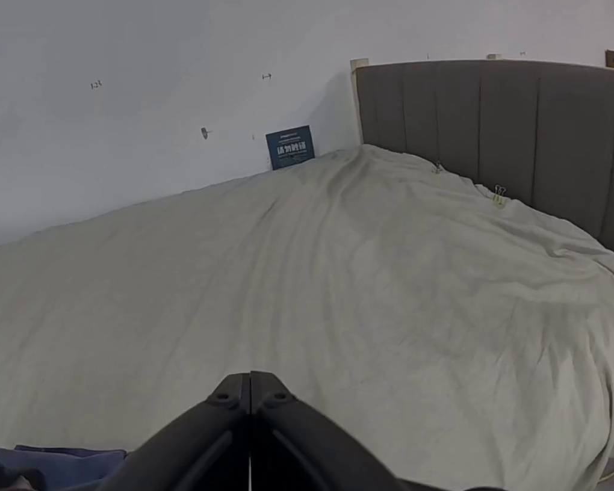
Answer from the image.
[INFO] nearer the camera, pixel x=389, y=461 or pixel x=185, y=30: pixel x=389, y=461
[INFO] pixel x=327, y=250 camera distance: 61.4 centimetres
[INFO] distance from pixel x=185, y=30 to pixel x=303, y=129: 58.0 centimetres
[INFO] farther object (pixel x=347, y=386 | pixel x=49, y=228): pixel x=49, y=228
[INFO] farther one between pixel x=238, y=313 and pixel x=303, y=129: pixel x=303, y=129
